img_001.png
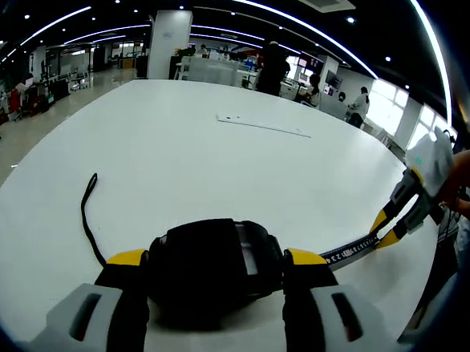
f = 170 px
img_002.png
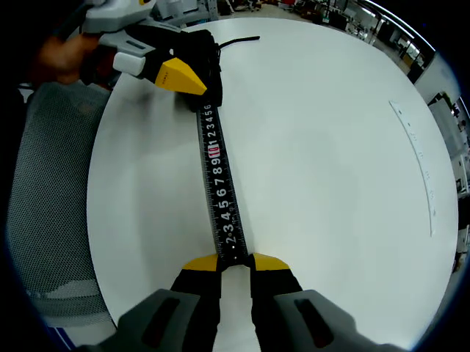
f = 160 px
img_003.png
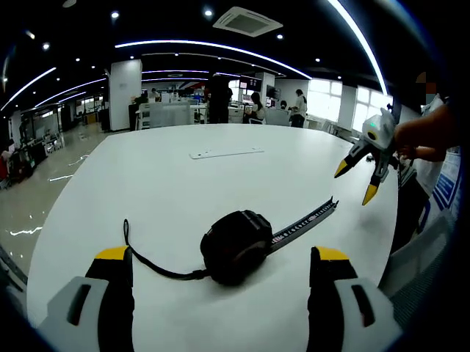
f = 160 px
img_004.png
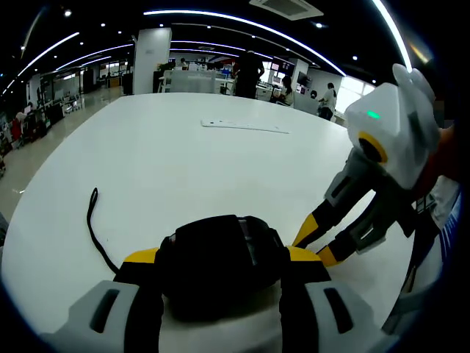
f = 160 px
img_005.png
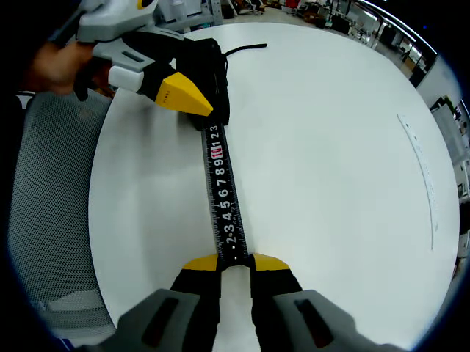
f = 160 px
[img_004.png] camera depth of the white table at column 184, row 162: 254 millimetres.
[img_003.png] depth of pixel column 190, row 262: 186 millimetres.
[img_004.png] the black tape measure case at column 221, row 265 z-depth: 66 millimetres.
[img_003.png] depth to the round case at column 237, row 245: 139 millimetres.
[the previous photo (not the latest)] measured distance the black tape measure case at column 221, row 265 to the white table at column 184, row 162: 213 millimetres.
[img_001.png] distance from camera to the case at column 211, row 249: 70 millimetres.
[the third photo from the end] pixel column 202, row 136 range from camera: 758 millimetres.
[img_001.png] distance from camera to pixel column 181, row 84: 713 millimetres.
